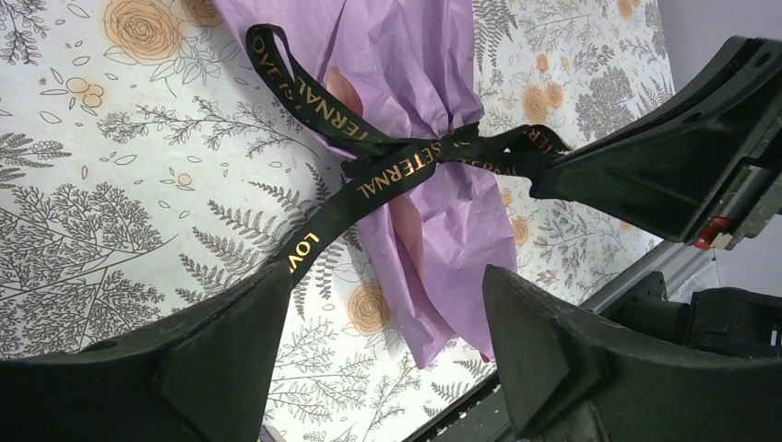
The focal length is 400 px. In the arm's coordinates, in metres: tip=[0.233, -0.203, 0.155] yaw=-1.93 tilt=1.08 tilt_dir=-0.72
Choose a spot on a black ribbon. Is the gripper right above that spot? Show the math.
Black ribbon: at (395, 165)
Spot straight below the gripper: (272, 270)
Offset right in the image ≈ 0.053 m
Offset up in the image ≈ 0.066 m
Image right, in the arm's axes = (cos(yaw), sin(yaw)) = (cos(-1.93), sin(-1.93)) = (-0.352, -0.936)
Image up, in the arm's axes = (-sin(yaw), cos(yaw)) = (0.936, -0.352)
Move = offset right * image right + offset up * image up = 0.053 * (-0.352, -0.936) + 0.066 * (0.936, -0.352) = (0.043, -0.073) m
Target = tip + move = (0.233, -0.203) + (0.043, -0.073) = (0.276, -0.276) m
Distance to move = sqrt(0.043^2 + (-0.073)^2) = 0.085 m
Lined up (within 0.02 m)? 0.085 >= 0.02, so no
